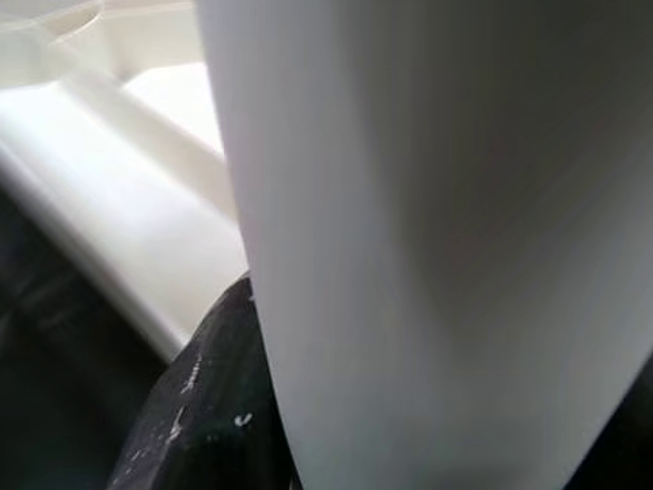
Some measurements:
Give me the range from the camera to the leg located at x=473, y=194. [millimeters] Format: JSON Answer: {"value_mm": 49}
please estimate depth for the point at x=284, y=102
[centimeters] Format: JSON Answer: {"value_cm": 4.9}
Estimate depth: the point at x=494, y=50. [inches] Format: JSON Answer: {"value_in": 1.7}
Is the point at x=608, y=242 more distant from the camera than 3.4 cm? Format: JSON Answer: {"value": true}
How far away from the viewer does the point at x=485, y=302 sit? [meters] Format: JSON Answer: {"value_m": 0.054}
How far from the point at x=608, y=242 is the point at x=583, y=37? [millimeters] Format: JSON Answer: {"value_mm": 20}
